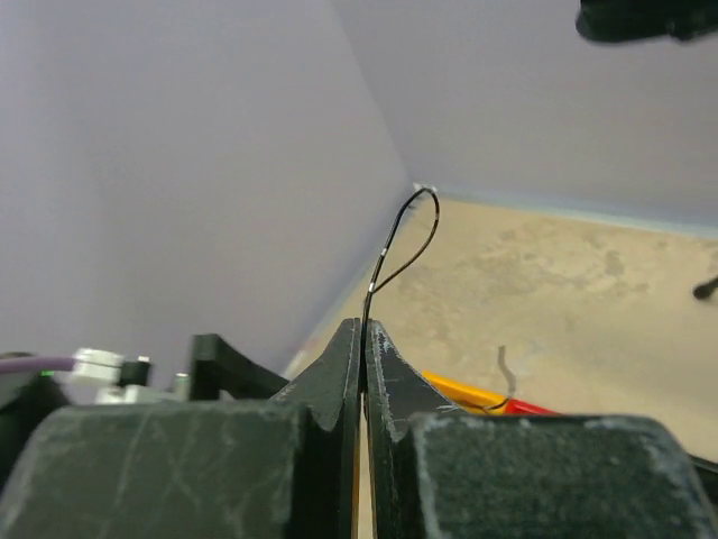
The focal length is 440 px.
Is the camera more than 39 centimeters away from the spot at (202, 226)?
yes
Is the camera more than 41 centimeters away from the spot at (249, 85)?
yes
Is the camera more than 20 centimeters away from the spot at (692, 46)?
yes
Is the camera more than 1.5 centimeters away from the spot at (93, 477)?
yes
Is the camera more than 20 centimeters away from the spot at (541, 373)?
yes
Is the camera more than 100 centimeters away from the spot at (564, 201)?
no
